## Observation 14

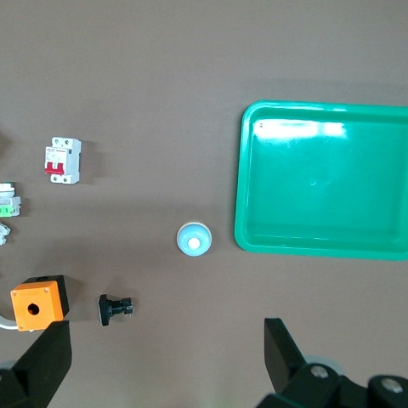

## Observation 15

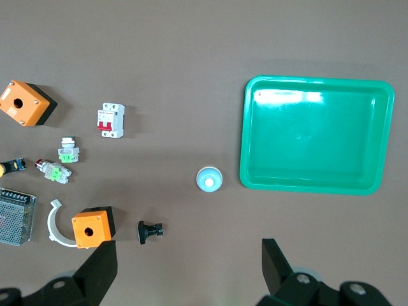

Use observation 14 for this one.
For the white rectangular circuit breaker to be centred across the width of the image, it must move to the right.
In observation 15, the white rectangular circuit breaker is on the left.
